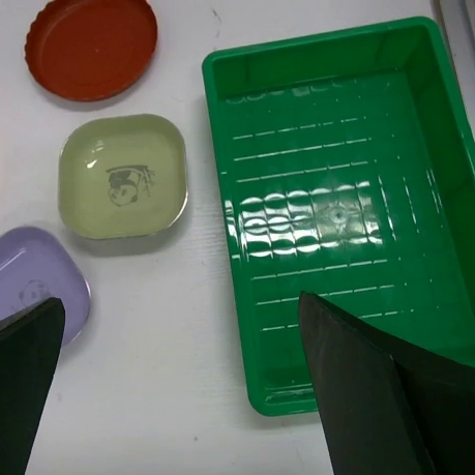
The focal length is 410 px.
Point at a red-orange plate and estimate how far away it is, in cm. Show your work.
Location: (90, 49)
Opposite edges: (25, 50), (154, 50)
Size in the image = 154 - 25 = 129 px
Real size ≈ 16.8 cm
Depth = focal length * real size / size in the image = 410 * 16.8 / 129 = 53.4 cm
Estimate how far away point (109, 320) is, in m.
0.44
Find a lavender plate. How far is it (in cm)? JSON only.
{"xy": [25, 268], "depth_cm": 46.4}
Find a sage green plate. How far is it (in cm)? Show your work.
Location: (122, 165)
Opposite edges: (59, 179), (185, 173)
Size in the image = sqrt((185 - 59)^2 + (179 - 173)^2) = 126 px
Real size ≈ 14.2 cm
Depth = focal length * real size / size in the image = 410 * 14.2 / 126 = 46.2 cm
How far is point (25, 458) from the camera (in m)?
0.12
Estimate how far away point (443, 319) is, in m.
0.41
